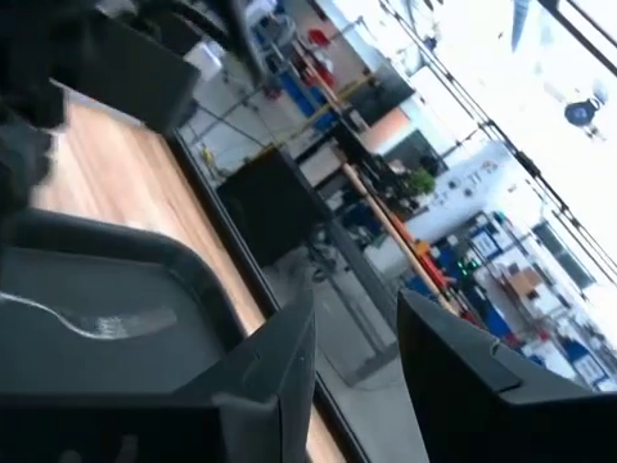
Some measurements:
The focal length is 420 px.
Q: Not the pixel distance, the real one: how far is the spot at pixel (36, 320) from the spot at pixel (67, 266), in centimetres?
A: 5.5
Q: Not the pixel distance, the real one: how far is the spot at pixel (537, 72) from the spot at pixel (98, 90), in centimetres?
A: 402.2
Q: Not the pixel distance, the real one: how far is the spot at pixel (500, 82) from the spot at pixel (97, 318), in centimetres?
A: 405.2
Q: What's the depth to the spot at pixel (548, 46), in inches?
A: 129.8
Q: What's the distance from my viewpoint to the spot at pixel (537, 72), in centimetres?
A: 341.0
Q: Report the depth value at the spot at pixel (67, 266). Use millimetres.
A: 308
